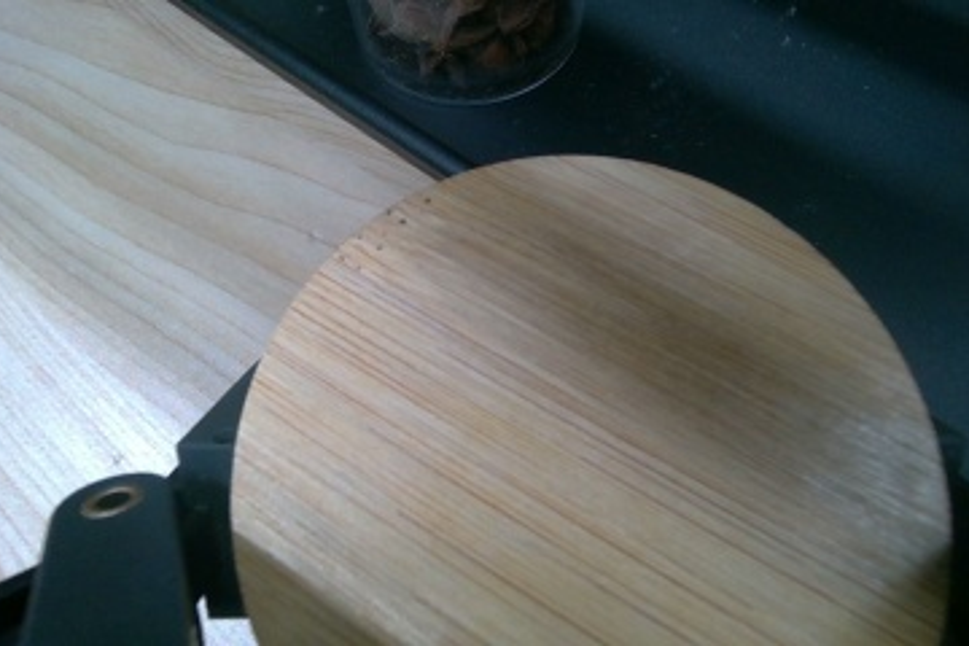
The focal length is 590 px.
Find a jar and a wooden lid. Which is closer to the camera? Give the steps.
Jar: at (461, 49), depth ≈ 14.5 cm
Wooden lid: at (590, 445), depth ≈ 5.2 cm
Compare the depths: 5.2 < 14.5
Closer: wooden lid
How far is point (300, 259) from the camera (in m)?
0.161
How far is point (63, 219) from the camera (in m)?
0.169
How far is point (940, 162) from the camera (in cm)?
14.7
